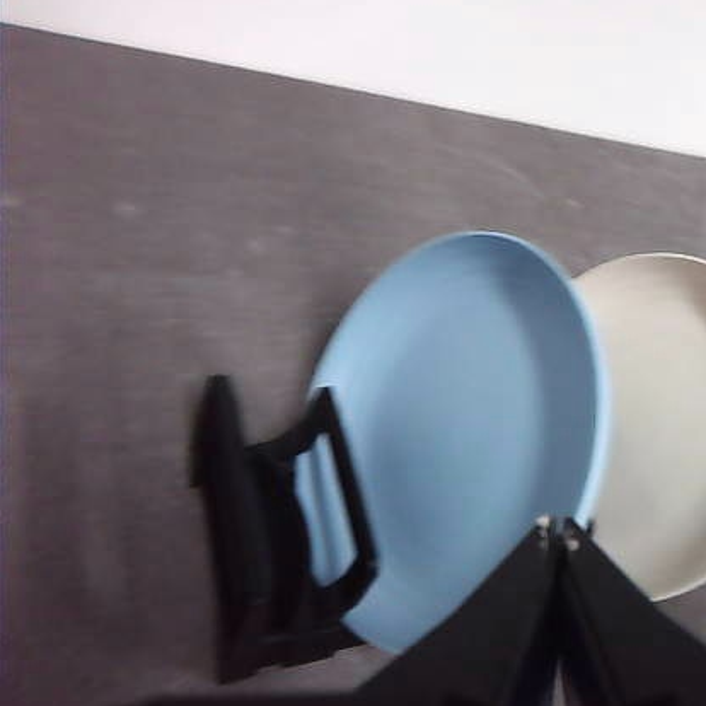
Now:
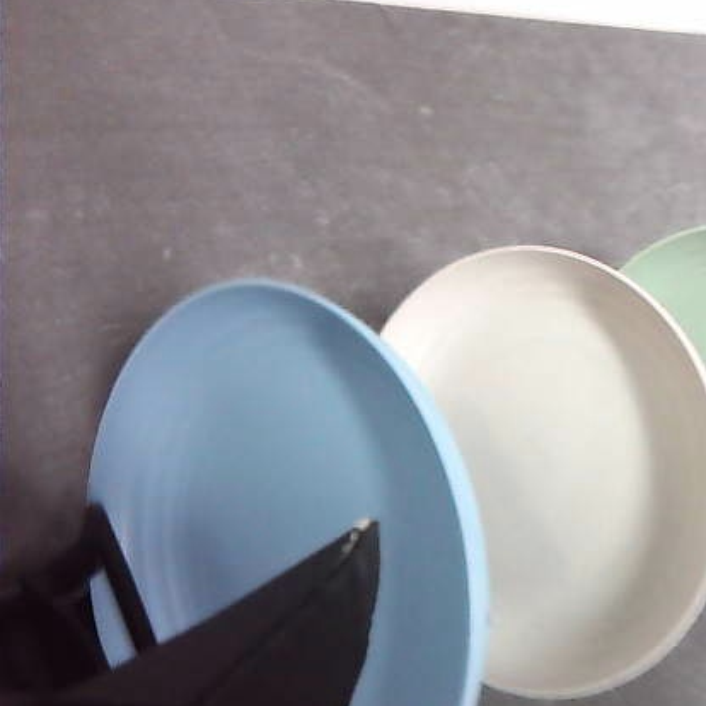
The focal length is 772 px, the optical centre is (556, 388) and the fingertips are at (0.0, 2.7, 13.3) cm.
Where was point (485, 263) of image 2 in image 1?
[624, 266]
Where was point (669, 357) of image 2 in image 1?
out of view
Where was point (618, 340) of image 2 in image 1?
out of view
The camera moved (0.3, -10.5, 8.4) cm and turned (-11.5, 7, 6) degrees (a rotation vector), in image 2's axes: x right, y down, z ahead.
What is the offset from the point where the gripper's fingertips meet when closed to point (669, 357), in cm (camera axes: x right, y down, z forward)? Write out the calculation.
In image 1: out of view, so can't triangulate
Estimated depth ≈ 32.0 cm
Right of the camera = (x - centre x) * depth / focal length = (669 - 556) * 32.0 / 772 = 4.7 cm
Down from the camera = (y - centre y) * depth / focal length = (357 - 388) * 32.0 / 772 = -1.3 cm
From the fingertips = (right, down, depth) - fingertips = (4.7, -1.3, 32.0) - (0.0, 2.7, 13.3) = (4.7, -4.0, 18.7) cm
Between the fingers? no
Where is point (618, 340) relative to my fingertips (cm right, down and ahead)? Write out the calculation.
In image 1: out of view, so can't triangulate
Estimated depth ≈ 34.4 cm
Right of the camera = (x - centre x) * depth / focal length = (618 - 556) * 34.4 / 772 = 2.8 cm
Down from the camera = (y - centre y) * depth / focal length = (340 - 388) * 34.4 / 772 = -2.1 cm
From the fingertips = (right, down, depth) - fingertips = (2.8, -2.1, 34.4) - (0.0, 2.7, 13.3) = (2.8, -4.8, 21.1) cm
Between the fingers? no
